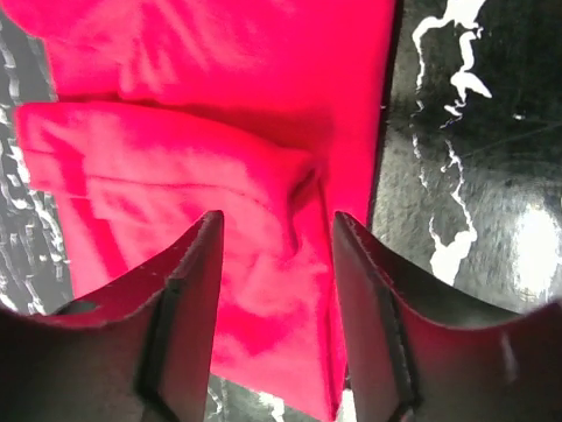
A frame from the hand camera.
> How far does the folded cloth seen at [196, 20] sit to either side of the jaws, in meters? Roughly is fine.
0.03 m left
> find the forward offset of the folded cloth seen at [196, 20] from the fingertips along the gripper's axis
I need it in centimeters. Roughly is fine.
approximately 9 cm
